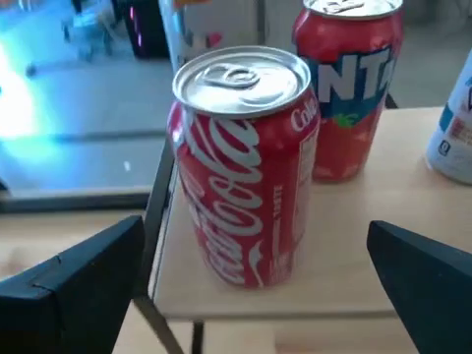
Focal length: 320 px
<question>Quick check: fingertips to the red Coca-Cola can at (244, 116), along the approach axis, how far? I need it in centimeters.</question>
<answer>Roughly 1.5 cm ahead of the tips.</answer>
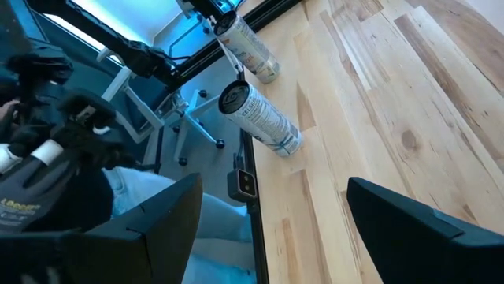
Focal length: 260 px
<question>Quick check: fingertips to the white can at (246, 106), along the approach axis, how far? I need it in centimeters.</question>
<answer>Roughly 24.4 cm ahead of the tips.</answer>
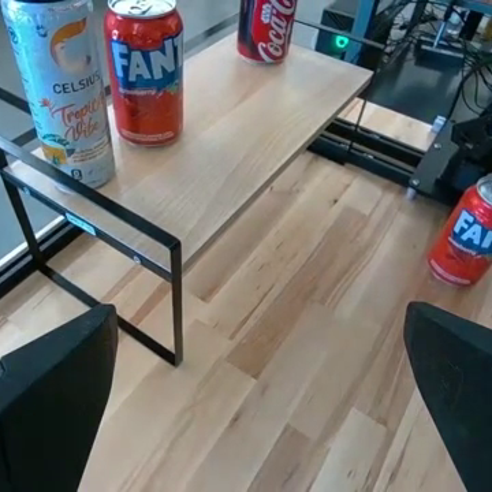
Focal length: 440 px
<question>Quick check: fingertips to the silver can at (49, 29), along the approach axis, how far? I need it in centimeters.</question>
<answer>Roughly 21.0 cm ahead of the tips.</answer>
